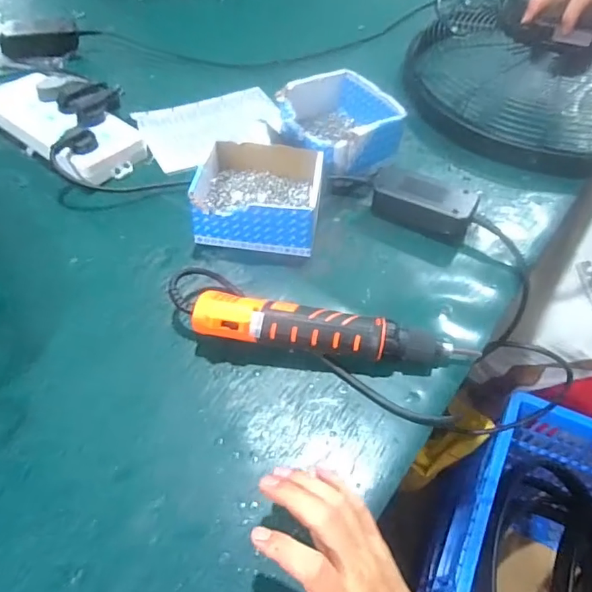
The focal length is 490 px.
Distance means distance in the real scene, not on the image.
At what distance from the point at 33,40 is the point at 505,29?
0.724 metres

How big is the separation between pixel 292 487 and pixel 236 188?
13.90 inches

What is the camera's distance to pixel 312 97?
0.677 meters

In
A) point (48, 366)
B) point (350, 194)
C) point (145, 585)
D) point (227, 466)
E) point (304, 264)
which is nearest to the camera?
point (145, 585)

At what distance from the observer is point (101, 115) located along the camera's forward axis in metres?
0.645

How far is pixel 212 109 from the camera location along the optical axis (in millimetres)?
735

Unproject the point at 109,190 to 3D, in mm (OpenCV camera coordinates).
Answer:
(-234, -133, 613)

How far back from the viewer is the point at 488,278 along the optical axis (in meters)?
0.534

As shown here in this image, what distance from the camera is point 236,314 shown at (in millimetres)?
445

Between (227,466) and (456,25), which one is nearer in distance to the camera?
(227,466)

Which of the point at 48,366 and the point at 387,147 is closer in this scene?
the point at 48,366

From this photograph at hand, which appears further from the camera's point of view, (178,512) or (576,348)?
(576,348)

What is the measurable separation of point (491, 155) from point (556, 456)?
59.3cm

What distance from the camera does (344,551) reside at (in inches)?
12.95

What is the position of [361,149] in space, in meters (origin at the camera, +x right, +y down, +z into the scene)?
(0.080, -0.178, 0.594)

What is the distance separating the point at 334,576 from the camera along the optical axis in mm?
311

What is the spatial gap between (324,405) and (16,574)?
0.272m

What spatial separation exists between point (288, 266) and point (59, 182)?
32.9 cm

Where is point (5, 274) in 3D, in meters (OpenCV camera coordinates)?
(-0.321, -0.023, 0.538)

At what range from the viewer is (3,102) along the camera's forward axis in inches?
26.22

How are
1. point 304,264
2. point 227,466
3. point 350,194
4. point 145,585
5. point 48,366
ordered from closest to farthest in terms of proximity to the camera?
point 145,585 < point 227,466 < point 48,366 < point 304,264 < point 350,194

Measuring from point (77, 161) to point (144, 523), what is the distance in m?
0.426

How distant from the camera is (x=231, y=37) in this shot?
98.0 cm
